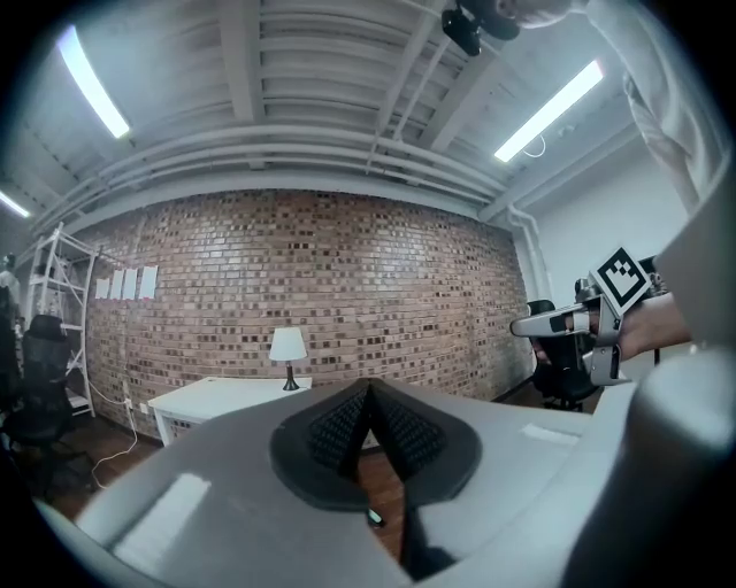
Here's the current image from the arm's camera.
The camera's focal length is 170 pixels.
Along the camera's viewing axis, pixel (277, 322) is one hundred nineteen centimetres out.
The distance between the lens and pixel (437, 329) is one hundred fifty-five centimetres.
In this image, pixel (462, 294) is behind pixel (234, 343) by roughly sixty-six centimetres.
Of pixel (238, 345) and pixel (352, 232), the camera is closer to pixel (238, 345).
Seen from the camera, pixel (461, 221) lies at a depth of one hundred ninety-eight centimetres.
